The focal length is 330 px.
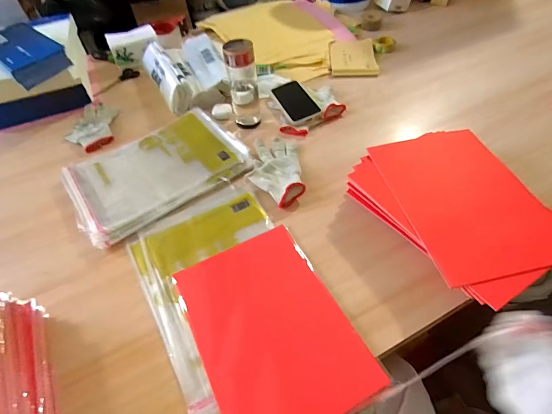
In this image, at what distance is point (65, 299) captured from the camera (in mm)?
530

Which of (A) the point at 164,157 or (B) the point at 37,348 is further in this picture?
(A) the point at 164,157

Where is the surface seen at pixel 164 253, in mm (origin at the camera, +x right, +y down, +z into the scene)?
(-194, 81, 574)

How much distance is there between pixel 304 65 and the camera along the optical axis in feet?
3.171

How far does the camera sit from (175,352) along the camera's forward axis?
46.4 centimetres

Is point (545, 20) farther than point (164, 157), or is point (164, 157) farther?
point (545, 20)

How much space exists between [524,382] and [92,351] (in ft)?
1.802

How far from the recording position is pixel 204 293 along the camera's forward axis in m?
0.521

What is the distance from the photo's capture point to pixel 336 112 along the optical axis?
2.625ft

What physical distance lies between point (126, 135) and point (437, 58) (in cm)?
89.7

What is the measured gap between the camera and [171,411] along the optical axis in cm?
42.0

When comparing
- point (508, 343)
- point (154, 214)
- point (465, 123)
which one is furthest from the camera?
point (465, 123)

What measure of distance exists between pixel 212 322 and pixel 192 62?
0.730 metres

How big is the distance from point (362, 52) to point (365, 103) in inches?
9.28

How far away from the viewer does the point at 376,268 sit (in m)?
0.537

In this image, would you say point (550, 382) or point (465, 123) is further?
point (465, 123)

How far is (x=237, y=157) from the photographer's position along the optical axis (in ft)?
2.317

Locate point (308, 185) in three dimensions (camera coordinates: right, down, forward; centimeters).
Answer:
(6.6, -4.4, 66.3)

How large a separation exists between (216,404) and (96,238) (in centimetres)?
35.3

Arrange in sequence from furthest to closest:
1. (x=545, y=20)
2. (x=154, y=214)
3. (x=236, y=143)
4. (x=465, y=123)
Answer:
1. (x=545, y=20)
2. (x=465, y=123)
3. (x=236, y=143)
4. (x=154, y=214)

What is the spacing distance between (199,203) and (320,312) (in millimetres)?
305

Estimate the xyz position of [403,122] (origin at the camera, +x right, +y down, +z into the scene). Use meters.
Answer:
(0.314, -0.210, 0.810)

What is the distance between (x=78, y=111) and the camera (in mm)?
863
